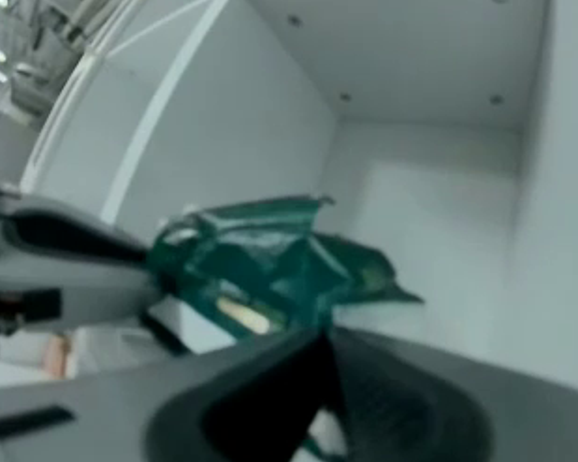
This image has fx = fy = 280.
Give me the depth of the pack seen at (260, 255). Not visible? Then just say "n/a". approximately 14.1 cm
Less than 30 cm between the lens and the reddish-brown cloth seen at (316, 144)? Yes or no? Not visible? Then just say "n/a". n/a
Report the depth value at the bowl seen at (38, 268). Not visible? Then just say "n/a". n/a
